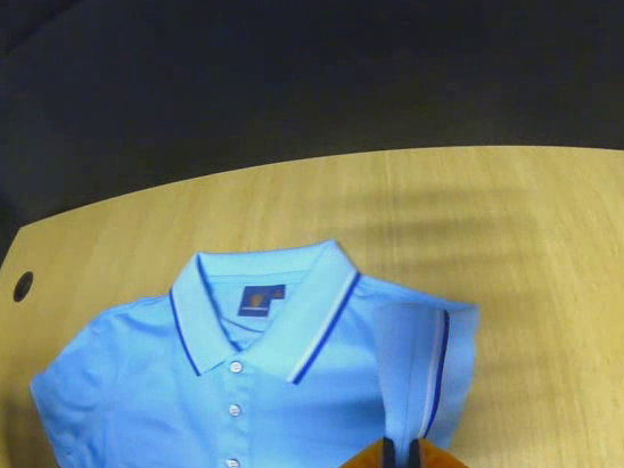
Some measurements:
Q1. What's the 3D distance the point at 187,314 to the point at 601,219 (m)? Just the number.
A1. 0.401

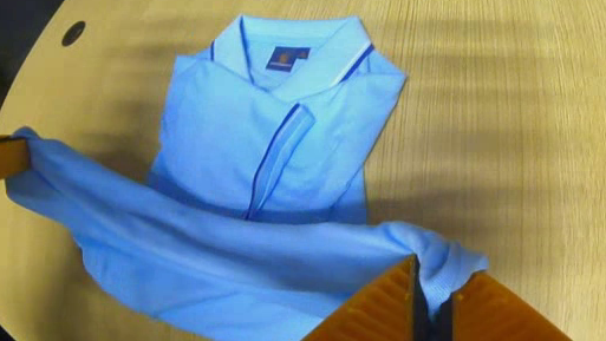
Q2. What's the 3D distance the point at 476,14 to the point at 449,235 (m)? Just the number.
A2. 0.253

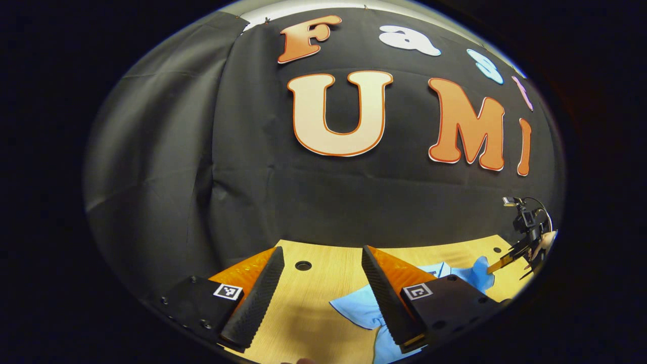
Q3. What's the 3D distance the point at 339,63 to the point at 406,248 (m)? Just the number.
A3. 0.795

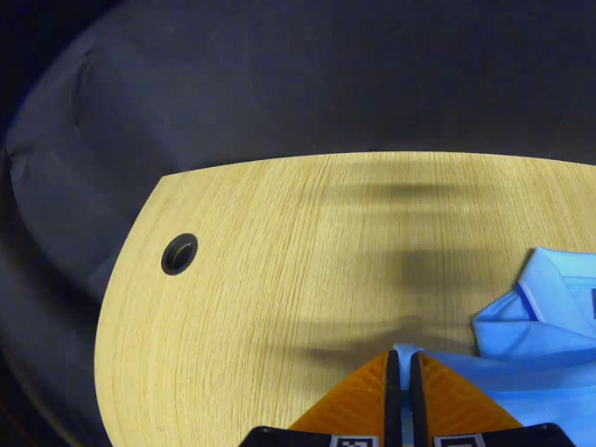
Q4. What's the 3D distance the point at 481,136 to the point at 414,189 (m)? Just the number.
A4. 0.102

